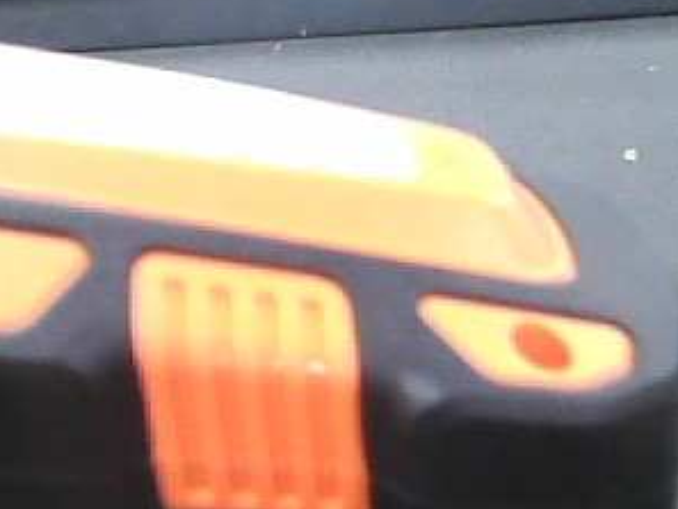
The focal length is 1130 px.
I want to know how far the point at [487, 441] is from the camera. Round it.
3 in

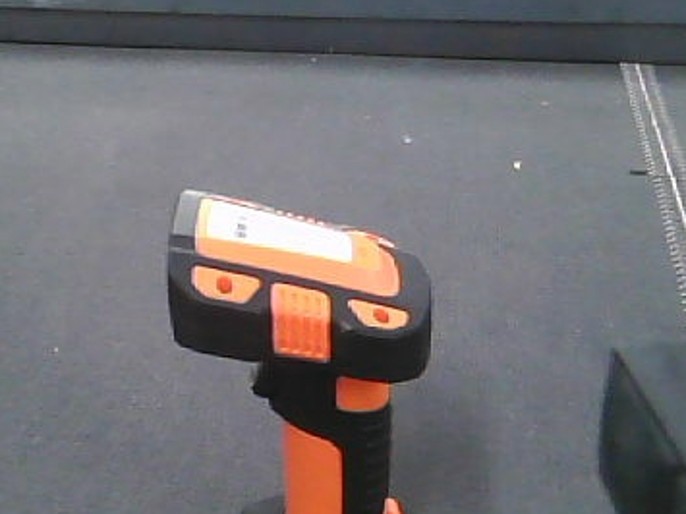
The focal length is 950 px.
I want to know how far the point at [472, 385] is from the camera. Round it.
22 in

